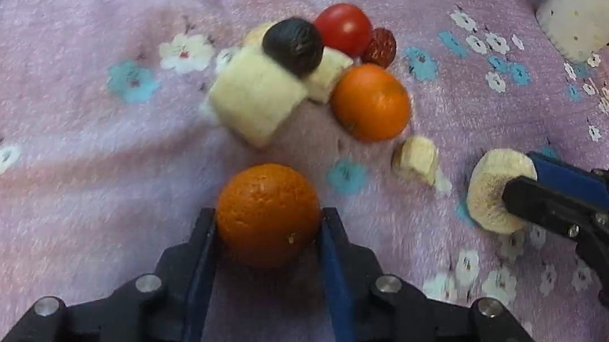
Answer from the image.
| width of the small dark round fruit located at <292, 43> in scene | 0.025 m |
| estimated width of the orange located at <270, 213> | 0.034 m |
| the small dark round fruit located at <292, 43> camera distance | 0.136 m |
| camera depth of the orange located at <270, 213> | 0.102 m |
